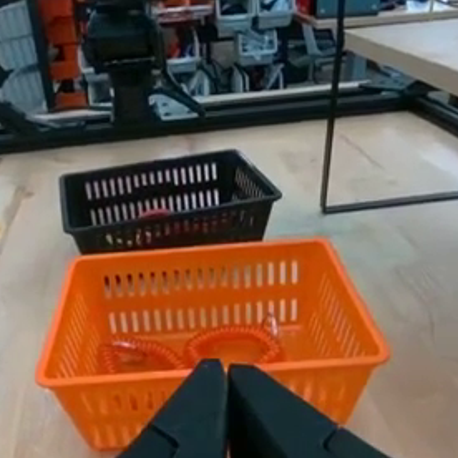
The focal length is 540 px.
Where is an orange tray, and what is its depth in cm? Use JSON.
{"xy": [201, 326], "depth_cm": 33.6}
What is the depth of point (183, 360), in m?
0.312
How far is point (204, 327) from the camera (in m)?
0.335
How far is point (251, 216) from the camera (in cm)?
38.5
